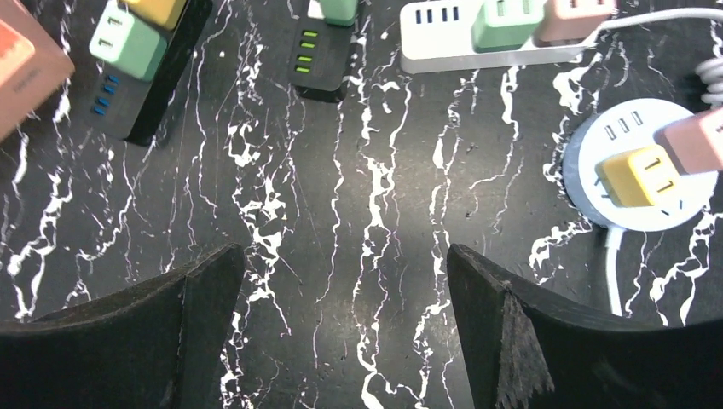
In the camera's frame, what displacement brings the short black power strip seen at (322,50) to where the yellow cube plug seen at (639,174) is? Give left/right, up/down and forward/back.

right by 0.227 m, then down by 0.111 m, then back by 0.060 m

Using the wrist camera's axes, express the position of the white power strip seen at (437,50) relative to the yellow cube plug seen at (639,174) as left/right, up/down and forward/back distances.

left by 0.130 m, then up by 0.108 m, then forward by 0.053 m

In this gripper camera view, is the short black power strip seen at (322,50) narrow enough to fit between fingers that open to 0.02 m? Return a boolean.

false

